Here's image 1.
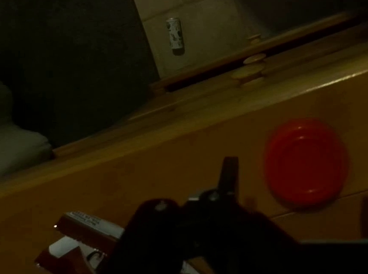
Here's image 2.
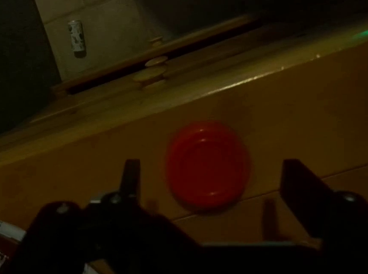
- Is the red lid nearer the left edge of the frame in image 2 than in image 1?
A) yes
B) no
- A
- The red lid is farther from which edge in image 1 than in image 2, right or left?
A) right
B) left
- B
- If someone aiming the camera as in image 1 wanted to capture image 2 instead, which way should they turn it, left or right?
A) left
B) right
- B
